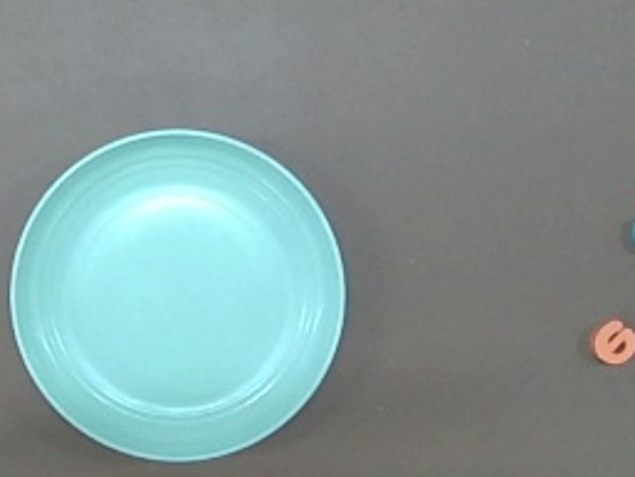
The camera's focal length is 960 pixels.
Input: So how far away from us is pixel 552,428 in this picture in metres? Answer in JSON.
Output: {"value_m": 0.62}
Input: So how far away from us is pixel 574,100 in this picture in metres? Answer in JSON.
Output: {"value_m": 0.62}
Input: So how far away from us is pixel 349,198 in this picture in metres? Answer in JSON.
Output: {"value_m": 0.60}
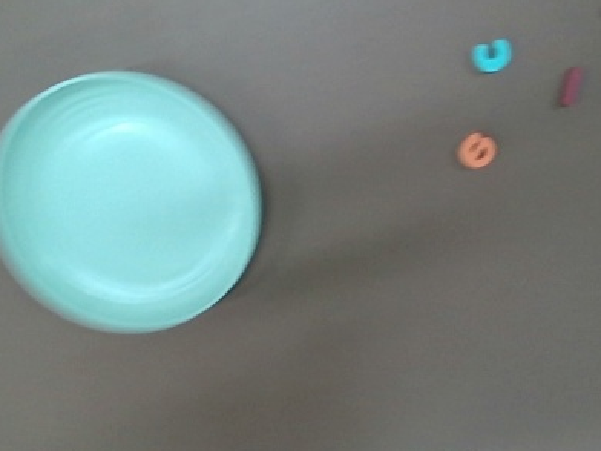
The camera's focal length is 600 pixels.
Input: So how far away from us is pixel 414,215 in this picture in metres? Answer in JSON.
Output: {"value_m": 0.48}
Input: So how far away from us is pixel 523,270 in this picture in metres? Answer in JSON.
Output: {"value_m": 0.49}
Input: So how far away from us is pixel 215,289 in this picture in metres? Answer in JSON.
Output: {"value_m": 0.47}
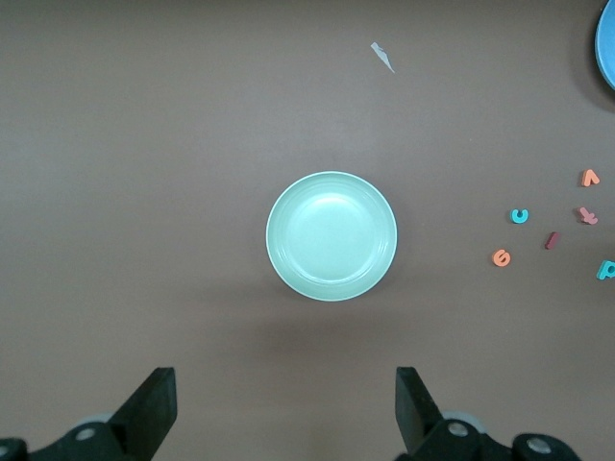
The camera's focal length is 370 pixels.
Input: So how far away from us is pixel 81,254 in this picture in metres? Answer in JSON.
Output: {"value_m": 0.60}
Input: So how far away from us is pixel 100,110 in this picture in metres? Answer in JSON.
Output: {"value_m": 0.57}
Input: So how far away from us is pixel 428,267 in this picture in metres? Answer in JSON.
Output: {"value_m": 0.59}
